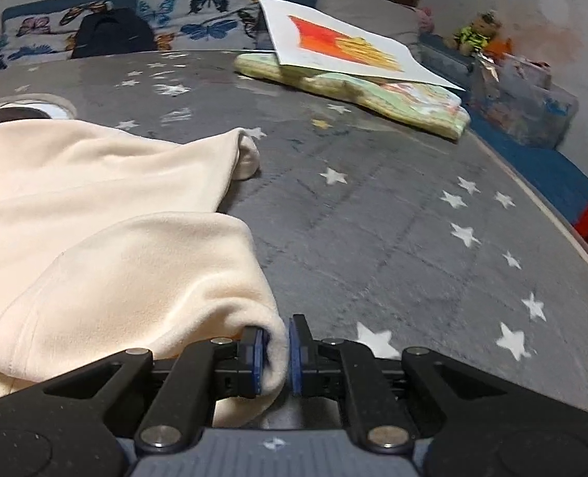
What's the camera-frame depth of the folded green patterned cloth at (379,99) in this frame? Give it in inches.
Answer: About 16.2 in.
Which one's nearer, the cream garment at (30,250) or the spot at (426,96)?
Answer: The cream garment at (30,250).
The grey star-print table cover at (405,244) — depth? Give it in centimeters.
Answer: About 24.1 cm.
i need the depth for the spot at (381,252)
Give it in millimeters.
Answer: About 232 mm.
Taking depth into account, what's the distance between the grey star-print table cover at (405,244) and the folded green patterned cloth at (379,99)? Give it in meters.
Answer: About 0.237 m.
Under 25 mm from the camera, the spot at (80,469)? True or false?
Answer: False.
